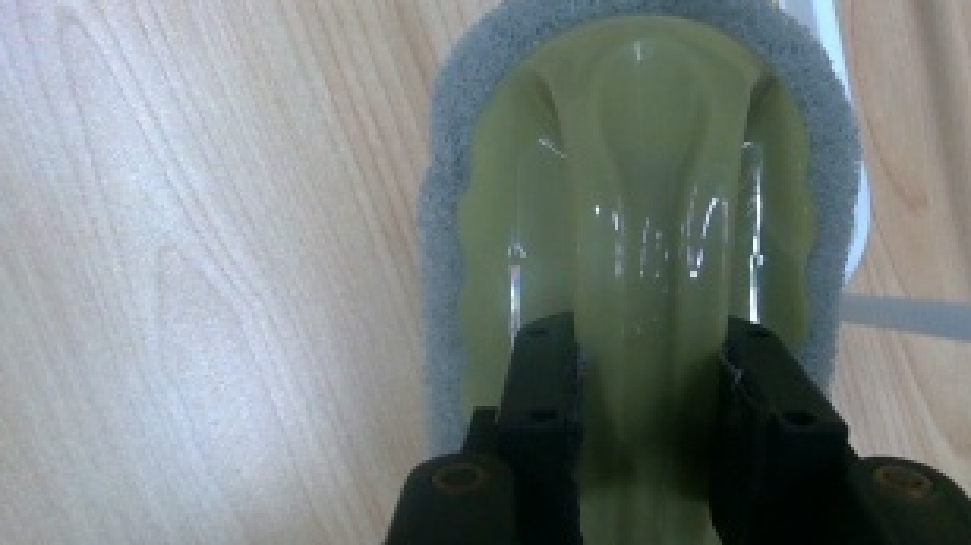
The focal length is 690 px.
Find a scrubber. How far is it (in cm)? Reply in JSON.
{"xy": [641, 190], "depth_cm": 9.3}
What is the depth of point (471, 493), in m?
0.071
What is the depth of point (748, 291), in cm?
11.3
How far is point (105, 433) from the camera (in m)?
0.181
